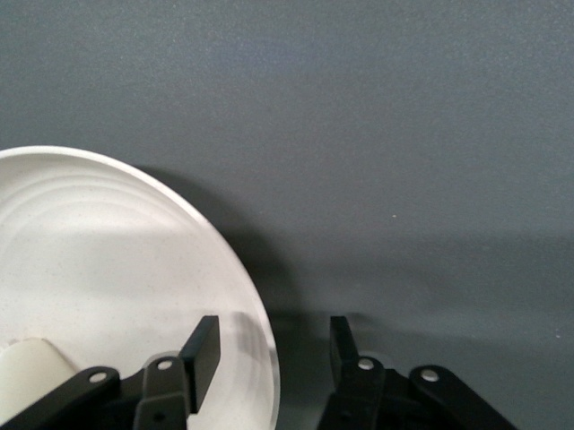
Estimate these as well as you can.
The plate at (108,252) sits 17.1 centimetres from the camera.
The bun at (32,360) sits 17.7 centimetres from the camera.
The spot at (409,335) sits 16.0 centimetres from the camera.
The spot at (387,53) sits 13.6 centimetres from the camera.
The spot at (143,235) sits 16.6 centimetres from the camera.
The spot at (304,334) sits 16.8 centimetres from the camera.
